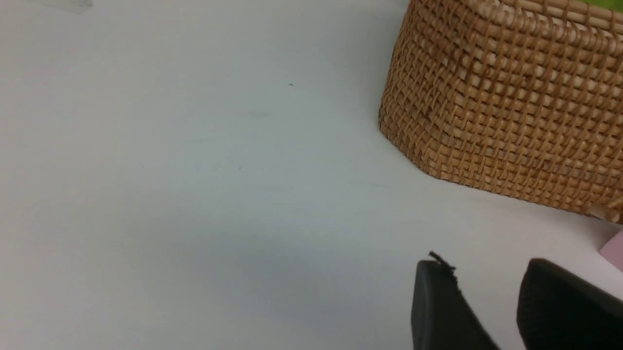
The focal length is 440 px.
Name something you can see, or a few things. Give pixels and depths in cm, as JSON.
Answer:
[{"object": "plain white tabletop", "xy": [194, 194], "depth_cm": 26.6}, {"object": "tan woven wicker basket", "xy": [506, 107], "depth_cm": 26.7}]

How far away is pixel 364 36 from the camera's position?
45.0cm

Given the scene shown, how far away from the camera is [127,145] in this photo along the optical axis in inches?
11.23

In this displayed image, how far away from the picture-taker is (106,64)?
0.342 metres

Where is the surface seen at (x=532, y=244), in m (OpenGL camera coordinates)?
(0.141, -0.042, -0.284)

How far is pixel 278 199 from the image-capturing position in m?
0.274

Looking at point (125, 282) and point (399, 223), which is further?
point (399, 223)

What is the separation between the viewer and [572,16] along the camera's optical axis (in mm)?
230

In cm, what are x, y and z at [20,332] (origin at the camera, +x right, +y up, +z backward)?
(-12.8, -6.7, -19.3)

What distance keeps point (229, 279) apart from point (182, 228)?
43mm

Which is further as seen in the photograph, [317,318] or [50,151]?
[50,151]

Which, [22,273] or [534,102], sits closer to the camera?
[22,273]

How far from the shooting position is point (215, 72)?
1.179 ft

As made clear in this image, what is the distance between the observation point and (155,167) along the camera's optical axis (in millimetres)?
276

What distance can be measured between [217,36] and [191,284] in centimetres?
25.7

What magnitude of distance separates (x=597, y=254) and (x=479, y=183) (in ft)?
0.282

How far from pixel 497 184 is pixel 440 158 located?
0.044 m

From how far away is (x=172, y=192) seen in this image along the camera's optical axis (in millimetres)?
263
